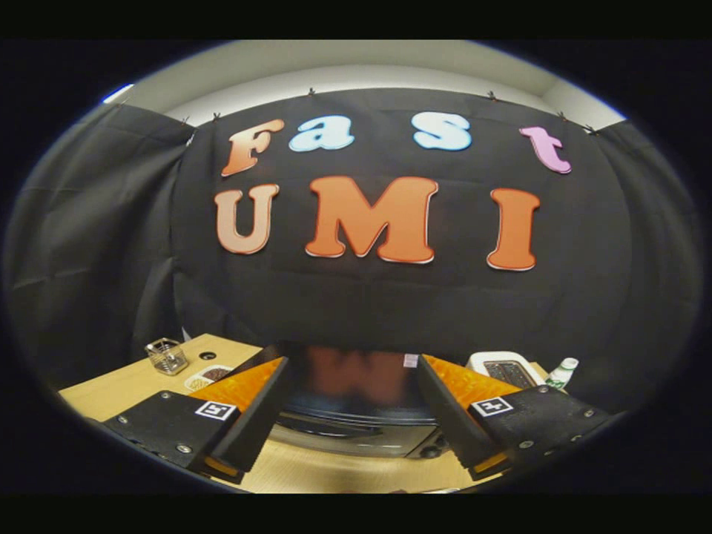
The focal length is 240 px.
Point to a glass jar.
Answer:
(166, 356)

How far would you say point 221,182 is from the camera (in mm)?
784

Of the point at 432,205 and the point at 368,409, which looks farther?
the point at 432,205

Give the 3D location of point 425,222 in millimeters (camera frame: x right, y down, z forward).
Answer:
(188, -141, 632)

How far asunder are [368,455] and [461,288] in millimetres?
530

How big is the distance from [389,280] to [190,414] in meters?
0.636

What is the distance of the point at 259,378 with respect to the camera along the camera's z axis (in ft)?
0.359

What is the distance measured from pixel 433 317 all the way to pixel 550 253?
444 mm

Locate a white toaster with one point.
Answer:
(503, 368)

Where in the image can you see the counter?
(118, 389)

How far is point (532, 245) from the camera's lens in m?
0.578

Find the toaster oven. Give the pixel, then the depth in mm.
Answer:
(355,423), 246 mm

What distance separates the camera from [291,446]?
30.1 cm

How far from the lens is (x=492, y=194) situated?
23.09 inches

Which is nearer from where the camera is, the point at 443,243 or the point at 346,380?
the point at 346,380

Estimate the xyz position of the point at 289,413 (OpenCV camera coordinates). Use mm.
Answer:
(-85, 215, 250)

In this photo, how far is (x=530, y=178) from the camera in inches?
21.99

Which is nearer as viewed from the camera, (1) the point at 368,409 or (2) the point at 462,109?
(1) the point at 368,409

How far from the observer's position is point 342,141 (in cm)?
66.8

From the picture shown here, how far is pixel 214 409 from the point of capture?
0.066 meters
